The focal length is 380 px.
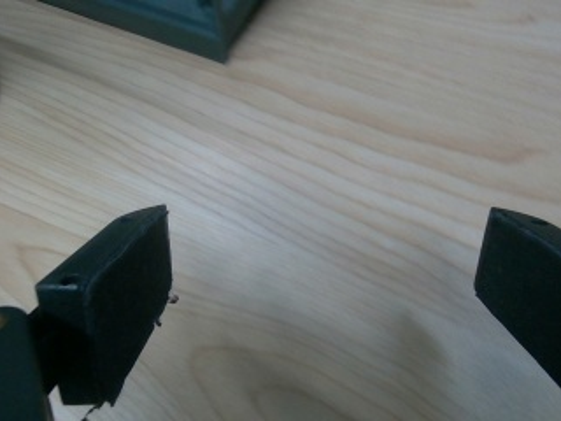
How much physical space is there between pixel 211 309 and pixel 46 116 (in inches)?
5.00

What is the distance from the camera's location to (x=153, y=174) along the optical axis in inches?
6.15

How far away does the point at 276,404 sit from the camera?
10.8 cm

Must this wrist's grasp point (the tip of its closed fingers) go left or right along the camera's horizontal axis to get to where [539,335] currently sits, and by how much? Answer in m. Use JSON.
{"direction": "right", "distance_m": 0.041}

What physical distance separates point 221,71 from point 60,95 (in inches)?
3.12

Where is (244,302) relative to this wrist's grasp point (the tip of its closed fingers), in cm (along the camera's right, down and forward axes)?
(-2.2, 2.2, 1.3)

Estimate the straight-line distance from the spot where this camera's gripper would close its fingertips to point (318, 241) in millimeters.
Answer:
25

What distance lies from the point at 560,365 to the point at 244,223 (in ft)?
0.329

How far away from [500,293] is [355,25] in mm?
172

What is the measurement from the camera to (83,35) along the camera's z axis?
21.2 cm

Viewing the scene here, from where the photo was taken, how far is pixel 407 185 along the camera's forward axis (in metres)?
0.148

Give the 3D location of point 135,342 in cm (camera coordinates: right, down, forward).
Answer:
(-2.9, 2.7, 7.6)

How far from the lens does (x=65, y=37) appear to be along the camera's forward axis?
0.212m

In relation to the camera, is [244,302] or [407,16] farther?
[407,16]

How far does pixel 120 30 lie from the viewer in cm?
21.3

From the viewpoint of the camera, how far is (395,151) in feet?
0.518

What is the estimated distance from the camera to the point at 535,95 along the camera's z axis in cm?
17.3

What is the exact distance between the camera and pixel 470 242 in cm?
13.4

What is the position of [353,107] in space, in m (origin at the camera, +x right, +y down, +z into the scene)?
(0.033, -0.047, 0.173)

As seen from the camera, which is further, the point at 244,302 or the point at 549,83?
the point at 549,83

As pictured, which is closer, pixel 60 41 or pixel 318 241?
pixel 318 241

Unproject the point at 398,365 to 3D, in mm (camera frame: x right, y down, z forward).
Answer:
(35, 46, 112)

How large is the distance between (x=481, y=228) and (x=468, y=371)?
51 millimetres

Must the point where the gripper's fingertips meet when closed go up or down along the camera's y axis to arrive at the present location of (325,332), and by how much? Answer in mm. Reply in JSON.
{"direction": "down", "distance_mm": 30}

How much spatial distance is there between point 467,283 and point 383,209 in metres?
0.038
